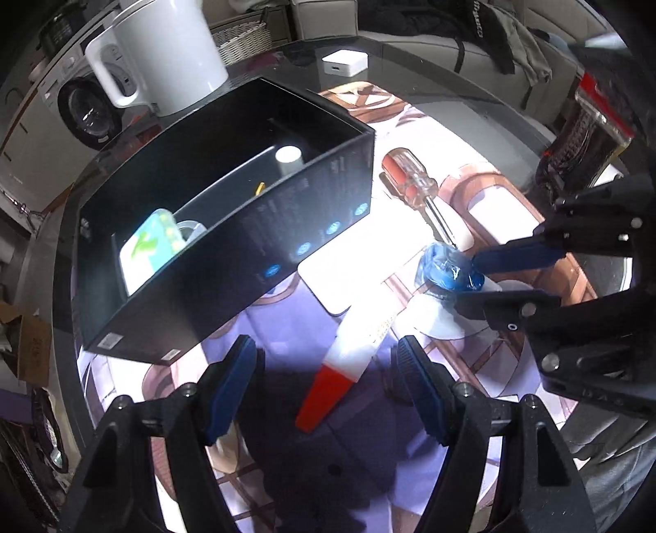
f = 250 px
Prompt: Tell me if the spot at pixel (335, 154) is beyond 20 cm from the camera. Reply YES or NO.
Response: NO

